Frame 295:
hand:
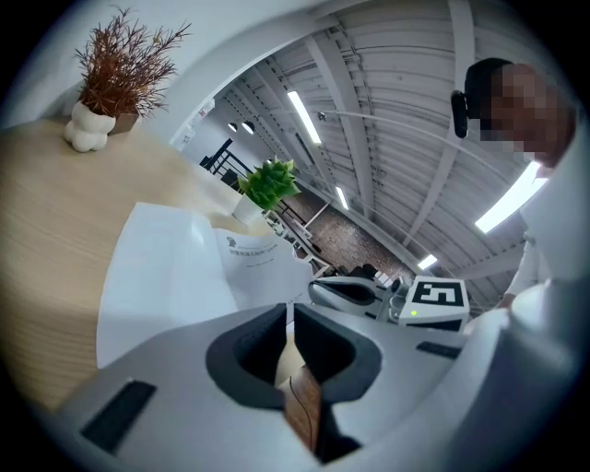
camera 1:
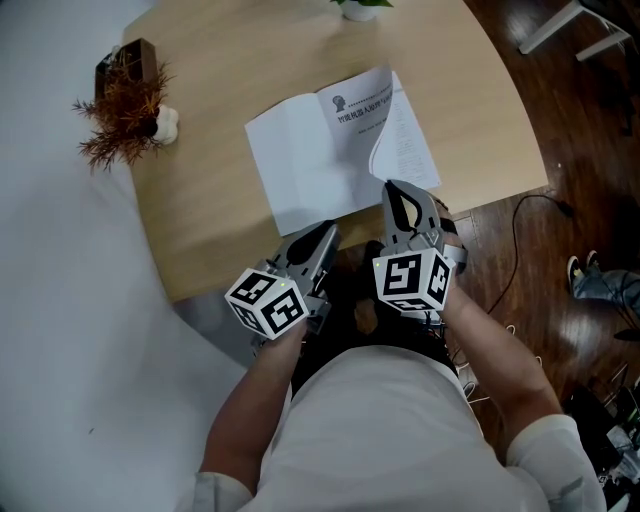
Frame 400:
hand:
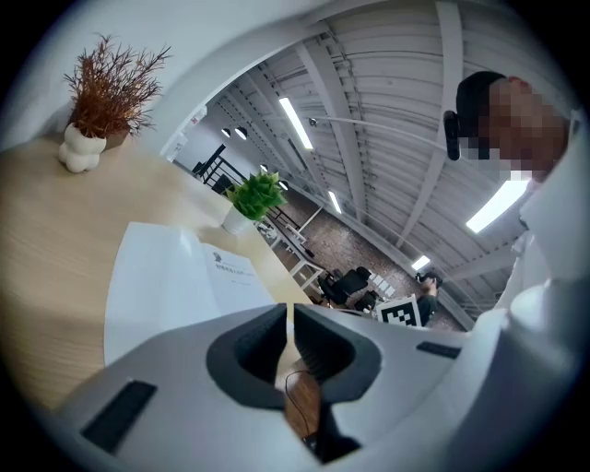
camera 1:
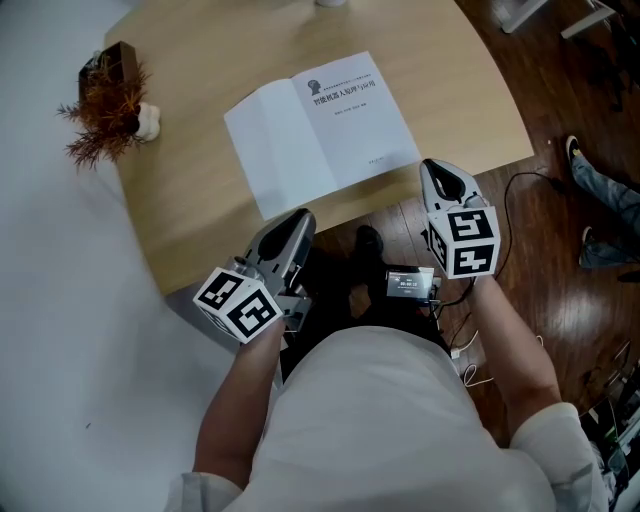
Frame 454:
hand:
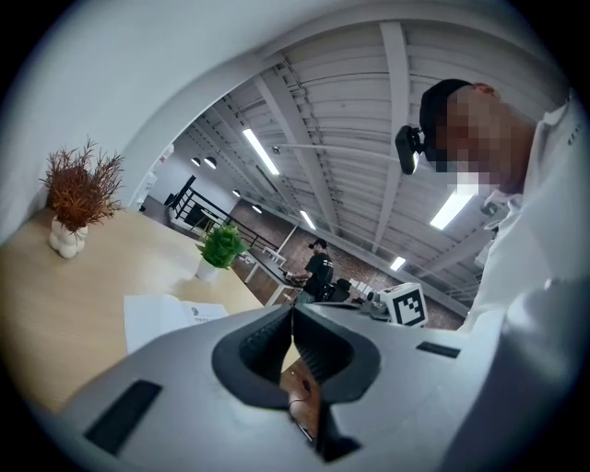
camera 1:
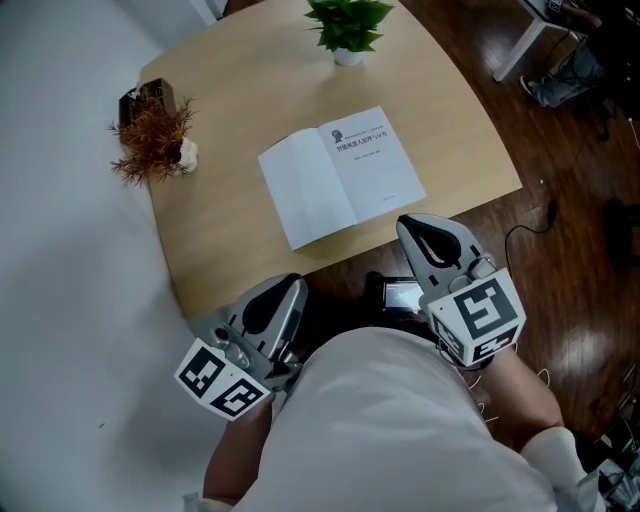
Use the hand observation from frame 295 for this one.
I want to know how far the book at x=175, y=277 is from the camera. It's about 13.8 centimeters away.
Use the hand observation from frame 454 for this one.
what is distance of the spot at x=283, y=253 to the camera Estimated at 468.6 centimeters.
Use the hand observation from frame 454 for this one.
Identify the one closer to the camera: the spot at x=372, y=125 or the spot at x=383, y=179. The spot at x=372, y=125.
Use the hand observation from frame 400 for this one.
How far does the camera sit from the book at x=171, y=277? The book at x=171, y=277 sits about 17.3 centimeters away.
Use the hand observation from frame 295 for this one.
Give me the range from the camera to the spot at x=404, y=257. Depth: 355.2 centimeters.
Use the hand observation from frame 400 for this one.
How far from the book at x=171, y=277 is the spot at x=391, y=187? approx 341.1 centimeters
